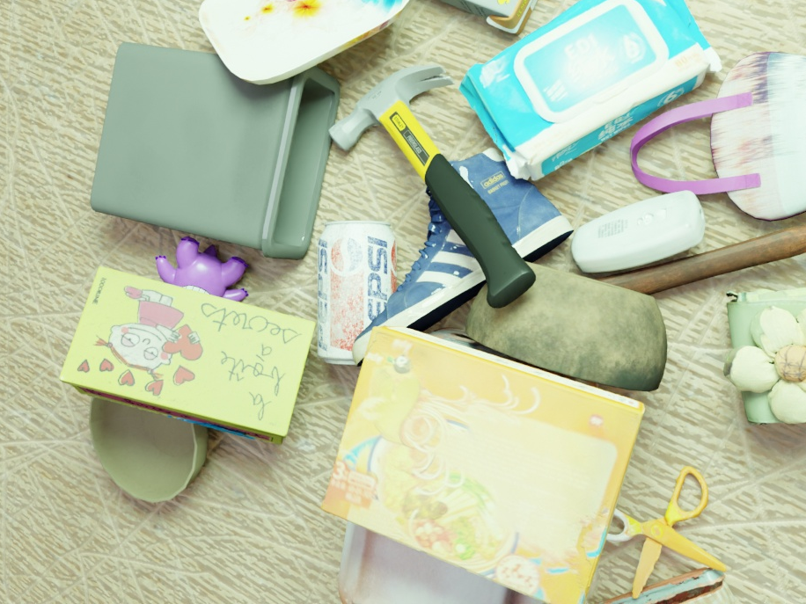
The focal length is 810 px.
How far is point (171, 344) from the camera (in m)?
0.757
